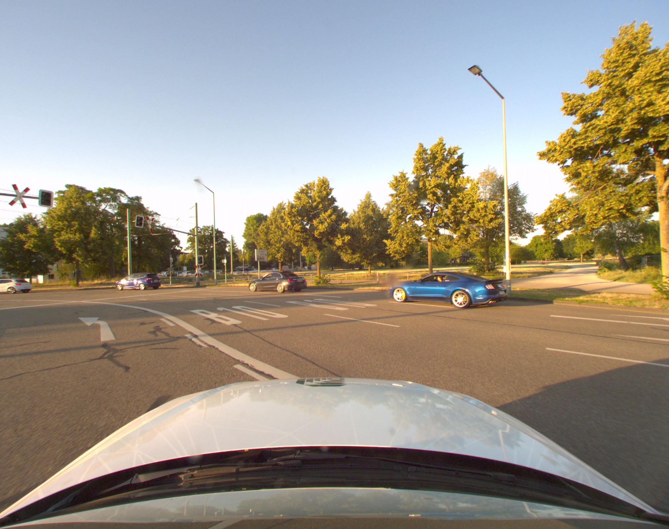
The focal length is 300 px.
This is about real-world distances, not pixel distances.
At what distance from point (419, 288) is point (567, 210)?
7.61m

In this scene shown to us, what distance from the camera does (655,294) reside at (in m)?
11.9

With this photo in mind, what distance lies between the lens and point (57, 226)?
30527 millimetres

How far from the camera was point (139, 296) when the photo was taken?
18333mm

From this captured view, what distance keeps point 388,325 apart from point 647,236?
4016 cm

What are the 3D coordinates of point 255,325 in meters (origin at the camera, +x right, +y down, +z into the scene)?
(-2.09, 1.59, 7.71)

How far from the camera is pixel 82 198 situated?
3218cm

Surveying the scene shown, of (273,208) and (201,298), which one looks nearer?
(201,298)

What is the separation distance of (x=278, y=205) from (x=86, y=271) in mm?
37610

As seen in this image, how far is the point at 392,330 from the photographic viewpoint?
7.18 meters

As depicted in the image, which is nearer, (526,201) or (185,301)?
(185,301)

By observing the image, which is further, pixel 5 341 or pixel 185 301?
pixel 185 301

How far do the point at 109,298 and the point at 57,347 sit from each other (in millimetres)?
13612

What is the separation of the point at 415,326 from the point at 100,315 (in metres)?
10.4

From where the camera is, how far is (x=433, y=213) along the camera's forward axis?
19.5 metres

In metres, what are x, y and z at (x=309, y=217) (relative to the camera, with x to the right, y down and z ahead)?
(-2.22, -4.00, 25.64)

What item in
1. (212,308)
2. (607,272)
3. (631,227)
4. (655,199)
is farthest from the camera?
(631,227)

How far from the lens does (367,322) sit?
8.26 metres

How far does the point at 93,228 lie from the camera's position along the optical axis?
30.9m

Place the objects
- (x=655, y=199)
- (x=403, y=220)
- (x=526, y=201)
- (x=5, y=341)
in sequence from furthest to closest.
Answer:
1. (x=526, y=201)
2. (x=403, y=220)
3. (x=655, y=199)
4. (x=5, y=341)

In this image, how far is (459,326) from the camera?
302 inches

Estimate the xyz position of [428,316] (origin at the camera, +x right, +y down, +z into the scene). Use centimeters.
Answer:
(281, 156, 916)

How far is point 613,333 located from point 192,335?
9.38 meters
